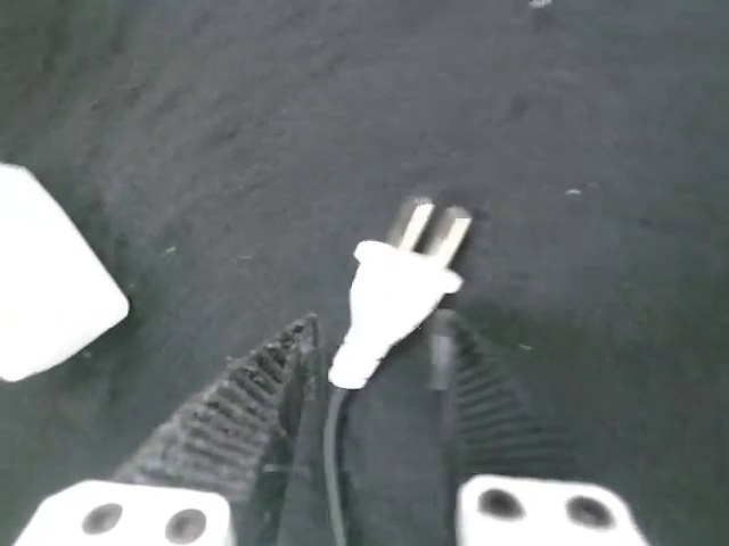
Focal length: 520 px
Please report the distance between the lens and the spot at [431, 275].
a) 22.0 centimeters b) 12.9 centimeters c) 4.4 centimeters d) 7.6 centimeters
b
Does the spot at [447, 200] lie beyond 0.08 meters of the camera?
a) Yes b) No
a
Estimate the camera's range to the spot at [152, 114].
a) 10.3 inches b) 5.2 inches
b
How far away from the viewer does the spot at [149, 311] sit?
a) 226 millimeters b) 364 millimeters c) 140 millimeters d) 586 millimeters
c
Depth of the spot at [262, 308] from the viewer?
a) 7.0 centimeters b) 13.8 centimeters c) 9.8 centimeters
b
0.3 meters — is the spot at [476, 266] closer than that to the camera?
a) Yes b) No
a
